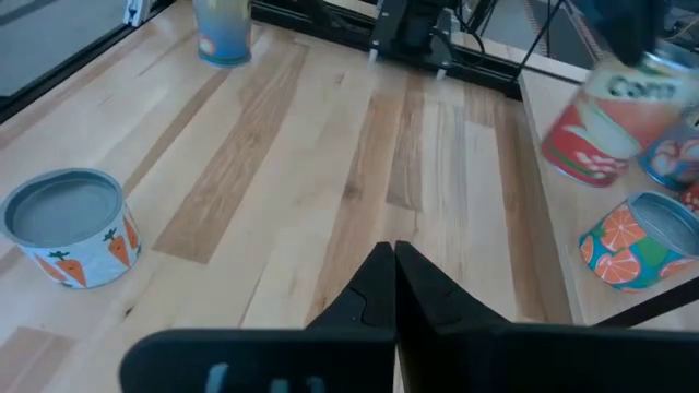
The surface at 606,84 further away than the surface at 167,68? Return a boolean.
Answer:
false
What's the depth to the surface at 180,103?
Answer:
around 15.7 in
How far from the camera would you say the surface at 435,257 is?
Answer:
around 13.4 in
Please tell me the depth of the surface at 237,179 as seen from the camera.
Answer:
around 13.8 in
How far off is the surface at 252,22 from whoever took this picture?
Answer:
around 21.5 in
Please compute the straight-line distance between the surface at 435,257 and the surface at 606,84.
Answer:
around 7.8 in
